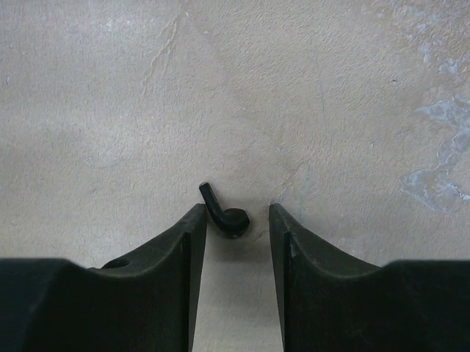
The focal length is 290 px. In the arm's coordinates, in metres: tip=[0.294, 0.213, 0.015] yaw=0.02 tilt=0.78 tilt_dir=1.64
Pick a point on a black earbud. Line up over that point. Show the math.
Black earbud: pixel (232, 220)
Spot straight below the gripper: (237, 210)
Offset right in the image ≈ -0.002 m
Offset up in the image ≈ -0.004 m
Image right, in the arm's axes = (cos(yaw), sin(yaw)) = (cos(0.02), sin(0.02)) = (1.000, 0.020)
Image up, in the arm's axes = (-sin(yaw), cos(yaw)) = (-0.020, 1.000)
Move = offset right × image right + offset up × image up = -0.002 × (1.000, 0.020) + (-0.004) × (-0.020, 1.000) = (-0.002, -0.004) m
New position = tip + move = (0.294, 0.213) + (-0.002, -0.004) = (0.292, 0.209) m
Length of the move = √((-0.002)² + (-0.004)²) = 0.004 m
Lined up before the move (within 0.02 m)? 0.004 < 0.02, so yes
